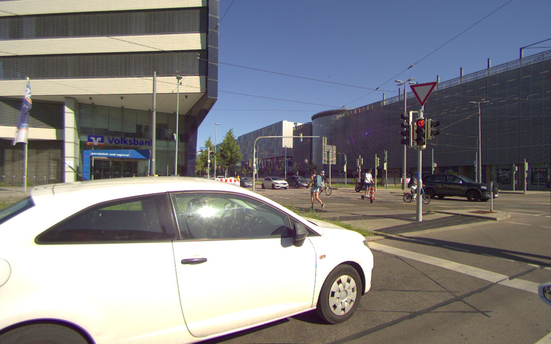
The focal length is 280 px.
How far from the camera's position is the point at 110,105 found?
100 feet

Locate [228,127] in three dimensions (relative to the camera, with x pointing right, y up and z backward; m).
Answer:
(-6.35, 5.78, -36.69)

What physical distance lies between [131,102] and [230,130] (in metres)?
11.8

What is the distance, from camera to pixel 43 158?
29.4 meters

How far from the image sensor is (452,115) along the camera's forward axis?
63.1 meters

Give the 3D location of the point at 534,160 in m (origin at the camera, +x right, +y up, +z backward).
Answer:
(45.86, 2.42, -50.43)

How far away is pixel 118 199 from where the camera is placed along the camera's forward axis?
2.08 metres

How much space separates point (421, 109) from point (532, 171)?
2319 inches

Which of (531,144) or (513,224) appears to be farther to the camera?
(531,144)

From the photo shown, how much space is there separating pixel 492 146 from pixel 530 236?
6188cm

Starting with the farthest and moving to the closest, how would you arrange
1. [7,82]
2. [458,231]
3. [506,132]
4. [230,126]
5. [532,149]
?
[506,132], [532,149], [230,126], [7,82], [458,231]

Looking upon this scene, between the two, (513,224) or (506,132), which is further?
(506,132)

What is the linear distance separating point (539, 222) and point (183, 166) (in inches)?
1251

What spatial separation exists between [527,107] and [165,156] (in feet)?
205

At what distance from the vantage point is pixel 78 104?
28.9 m

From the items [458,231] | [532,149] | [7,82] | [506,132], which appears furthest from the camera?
[506,132]

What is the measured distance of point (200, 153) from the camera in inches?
1751

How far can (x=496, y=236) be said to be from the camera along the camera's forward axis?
6783 mm

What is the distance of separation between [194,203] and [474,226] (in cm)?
830

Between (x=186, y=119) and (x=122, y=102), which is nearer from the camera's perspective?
(x=122, y=102)

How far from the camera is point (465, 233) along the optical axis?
7084 millimetres

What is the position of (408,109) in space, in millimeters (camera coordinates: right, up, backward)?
(4298, 2019, -9250)

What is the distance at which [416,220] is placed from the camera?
345 inches
